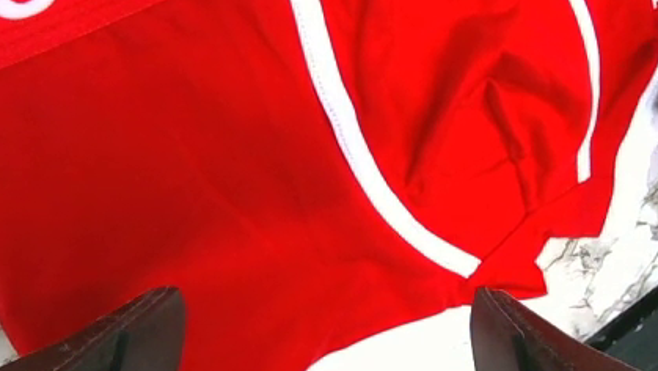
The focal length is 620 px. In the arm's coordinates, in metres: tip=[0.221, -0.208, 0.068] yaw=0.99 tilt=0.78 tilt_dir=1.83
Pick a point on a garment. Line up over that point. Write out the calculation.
Garment: pixel (308, 85)
Going straight down, the gripper lands at: (238, 242)
Offset right in the image ~ 0.025 m
Offset up in the image ~ 0.046 m
Image right, in the arm's axes = (cos(yaw), sin(yaw)) = (cos(0.99), sin(0.99)) = (0.549, 0.836)
Image up, in the arm's axes = (-sin(yaw), cos(yaw)) = (-0.836, 0.549)
Move = offset right * image right + offset up * image up = 0.025 * (0.549, 0.836) + 0.046 * (-0.836, 0.549) = (-0.025, 0.046) m
Target = tip + move = (0.221, -0.208) + (-0.025, 0.046) = (0.196, -0.162) m
Distance to move = sqrt((-0.025)**2 + 0.046**2) = 0.052 m
Lined up to begin with (within 0.02 m)? 0.052 >= 0.02, so no
